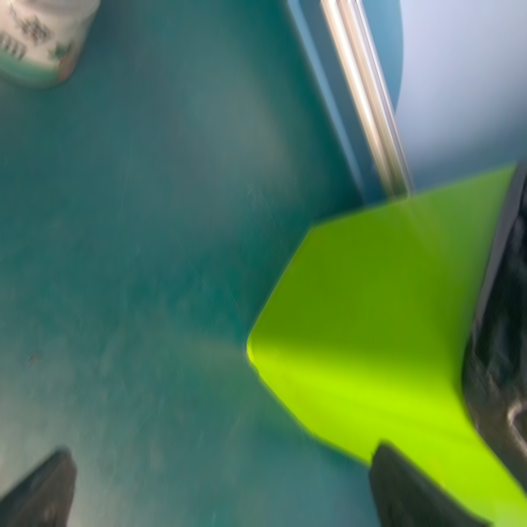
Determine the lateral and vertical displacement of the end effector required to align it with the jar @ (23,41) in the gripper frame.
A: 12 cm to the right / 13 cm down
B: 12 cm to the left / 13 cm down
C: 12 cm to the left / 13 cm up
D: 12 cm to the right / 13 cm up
C: 12 cm to the left / 13 cm up
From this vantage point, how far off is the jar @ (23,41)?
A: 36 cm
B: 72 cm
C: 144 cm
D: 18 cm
D: 18 cm
